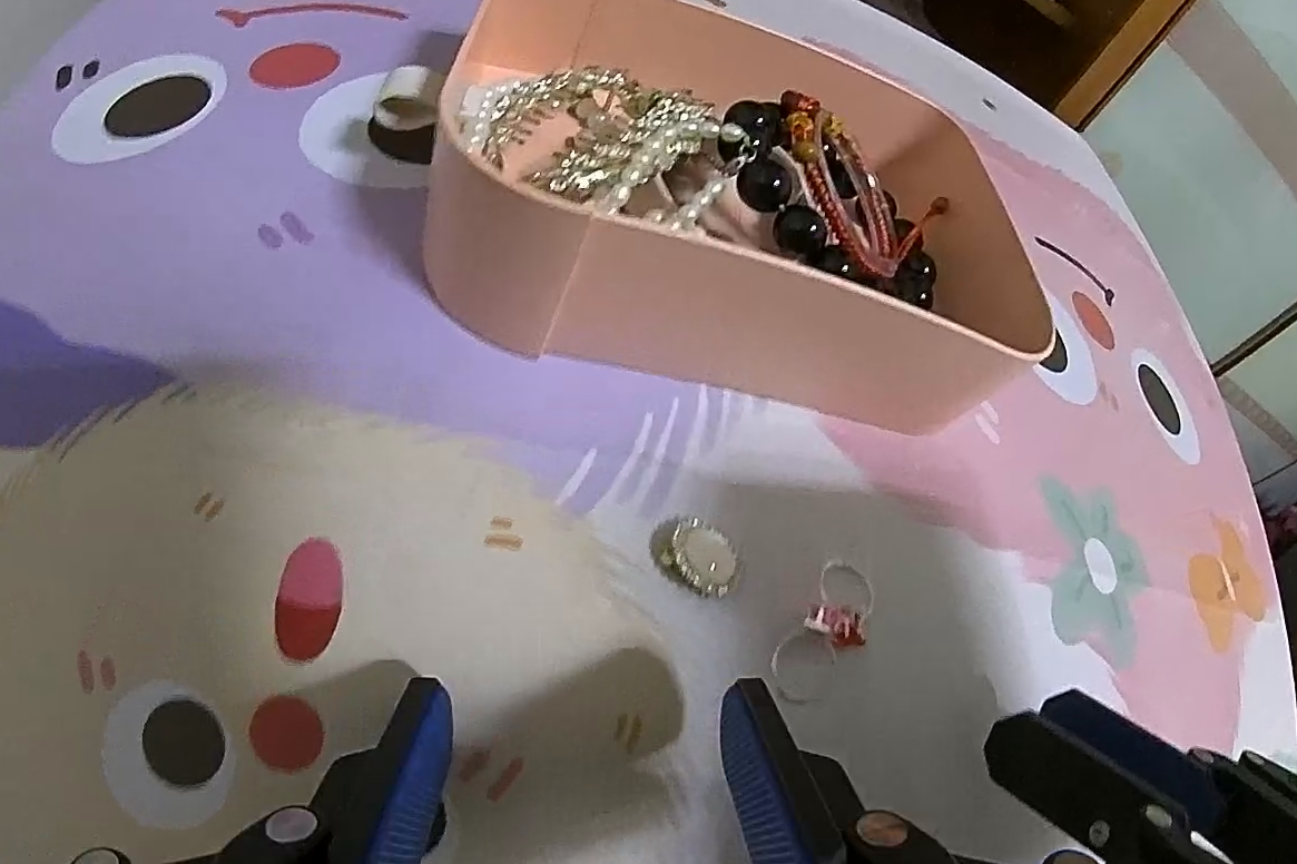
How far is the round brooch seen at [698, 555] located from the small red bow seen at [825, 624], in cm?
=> 3.5
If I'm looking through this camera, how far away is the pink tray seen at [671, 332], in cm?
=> 15.4
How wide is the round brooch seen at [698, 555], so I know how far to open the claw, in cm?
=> 2.2
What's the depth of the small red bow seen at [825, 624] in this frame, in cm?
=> 15.3
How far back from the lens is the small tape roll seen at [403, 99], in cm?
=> 15.2
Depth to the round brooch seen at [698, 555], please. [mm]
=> 154
